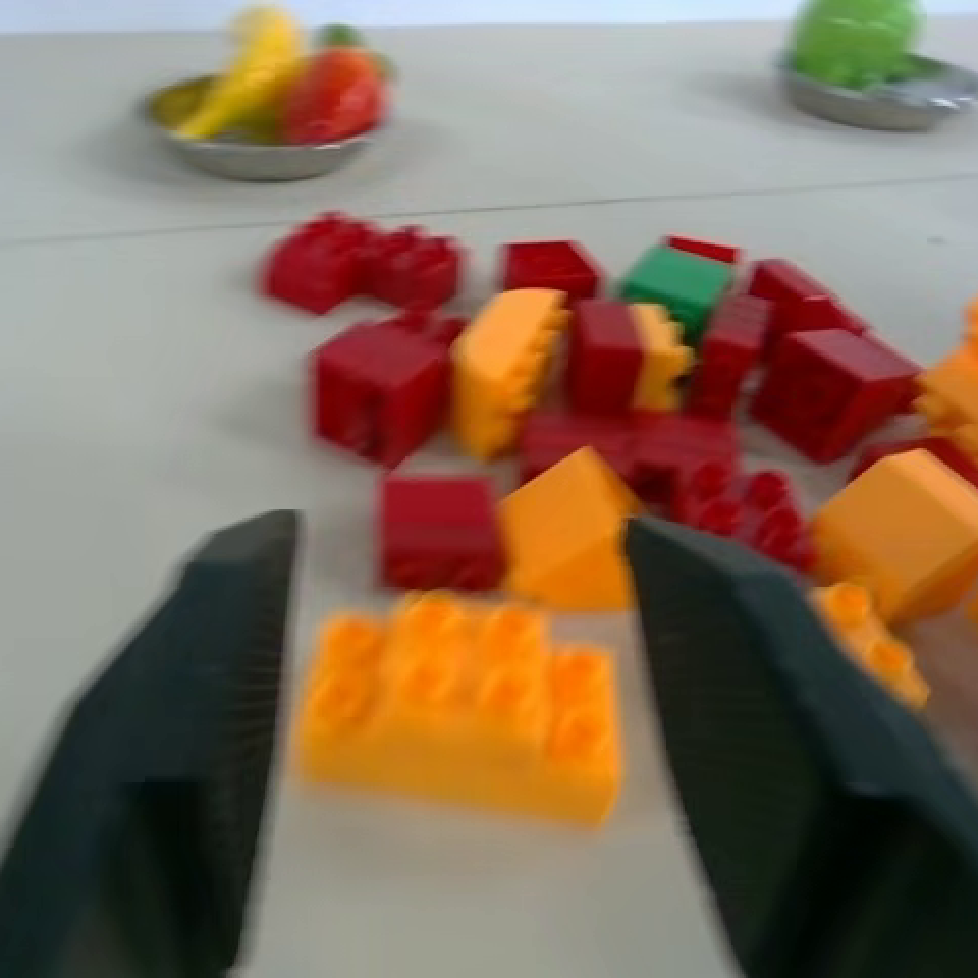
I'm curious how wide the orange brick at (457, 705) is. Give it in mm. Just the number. 42
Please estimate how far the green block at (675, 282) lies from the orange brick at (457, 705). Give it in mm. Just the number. 194
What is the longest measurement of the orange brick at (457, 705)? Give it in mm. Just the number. 64
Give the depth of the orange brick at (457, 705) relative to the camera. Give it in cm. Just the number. 15.6
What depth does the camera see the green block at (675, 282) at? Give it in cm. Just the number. 28.6
